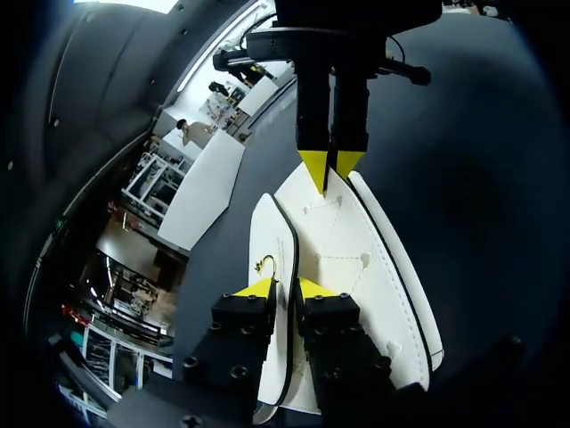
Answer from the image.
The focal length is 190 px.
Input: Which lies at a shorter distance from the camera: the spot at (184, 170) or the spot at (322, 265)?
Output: The spot at (322, 265)
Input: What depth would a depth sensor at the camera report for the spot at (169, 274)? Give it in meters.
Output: ~3.647 m
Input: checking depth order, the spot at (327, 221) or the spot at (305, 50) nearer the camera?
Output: The spot at (305, 50)
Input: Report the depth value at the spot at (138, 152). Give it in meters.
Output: ~3.676 m
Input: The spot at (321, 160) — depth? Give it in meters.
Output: ~0.135 m
